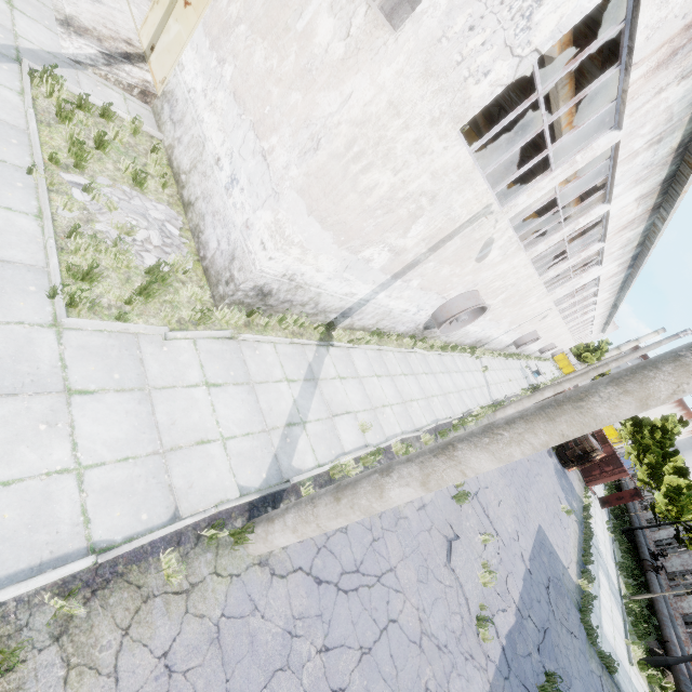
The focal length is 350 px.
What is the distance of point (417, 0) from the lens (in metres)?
20.2

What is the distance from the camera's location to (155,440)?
16.3ft

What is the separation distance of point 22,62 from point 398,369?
11.9 meters

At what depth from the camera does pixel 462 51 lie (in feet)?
14.6

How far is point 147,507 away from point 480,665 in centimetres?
816

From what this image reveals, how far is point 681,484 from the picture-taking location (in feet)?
98.5

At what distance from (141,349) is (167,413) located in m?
1.13

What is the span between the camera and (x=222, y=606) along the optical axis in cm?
455

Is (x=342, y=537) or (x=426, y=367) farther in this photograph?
(x=426, y=367)

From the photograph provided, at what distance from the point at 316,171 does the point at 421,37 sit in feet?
7.49

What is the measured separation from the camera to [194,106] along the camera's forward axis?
805 centimetres

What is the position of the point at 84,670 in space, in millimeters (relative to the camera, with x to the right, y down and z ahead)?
(-2556, 3180, 3387)

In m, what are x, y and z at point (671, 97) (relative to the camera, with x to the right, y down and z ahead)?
(6.54, -4.98, 6.94)

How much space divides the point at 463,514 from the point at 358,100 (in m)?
10.9

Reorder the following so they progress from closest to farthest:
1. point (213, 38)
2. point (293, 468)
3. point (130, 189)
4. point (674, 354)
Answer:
point (674, 354)
point (293, 468)
point (130, 189)
point (213, 38)

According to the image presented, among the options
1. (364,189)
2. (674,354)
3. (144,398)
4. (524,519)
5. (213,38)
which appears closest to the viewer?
(674,354)

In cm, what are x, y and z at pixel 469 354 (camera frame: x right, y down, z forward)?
(761, 50, 2127)

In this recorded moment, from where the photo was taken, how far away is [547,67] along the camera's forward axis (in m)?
9.19

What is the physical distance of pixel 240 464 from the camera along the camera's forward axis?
5.81 metres

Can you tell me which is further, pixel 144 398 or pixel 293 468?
pixel 293 468

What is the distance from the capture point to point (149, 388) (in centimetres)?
531

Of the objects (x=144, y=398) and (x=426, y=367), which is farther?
(x=426, y=367)

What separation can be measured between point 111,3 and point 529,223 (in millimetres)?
22330
